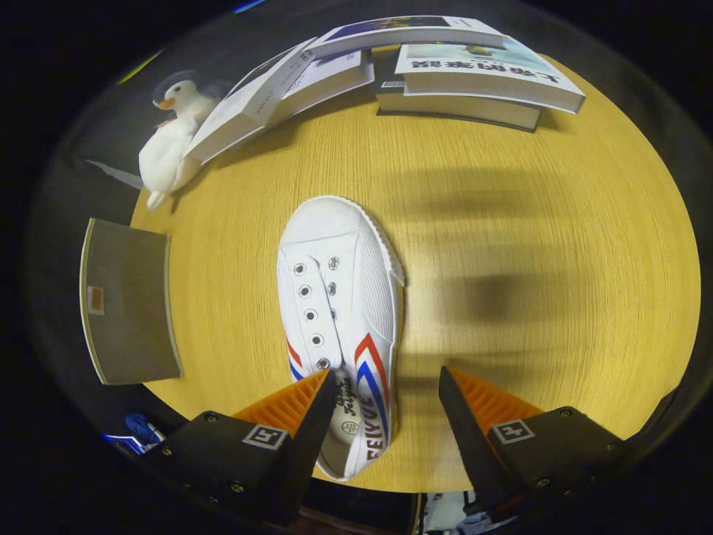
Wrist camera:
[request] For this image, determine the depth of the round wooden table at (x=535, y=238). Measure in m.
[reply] 0.157 m
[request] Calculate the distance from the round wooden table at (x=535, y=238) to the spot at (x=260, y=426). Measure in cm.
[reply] 22.6 cm
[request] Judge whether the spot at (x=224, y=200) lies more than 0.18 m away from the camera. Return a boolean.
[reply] true
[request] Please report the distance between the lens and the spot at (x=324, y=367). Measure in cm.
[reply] 15.2 cm
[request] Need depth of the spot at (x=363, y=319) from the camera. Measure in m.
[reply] 0.150 m
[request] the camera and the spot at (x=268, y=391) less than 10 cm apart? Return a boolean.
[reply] false
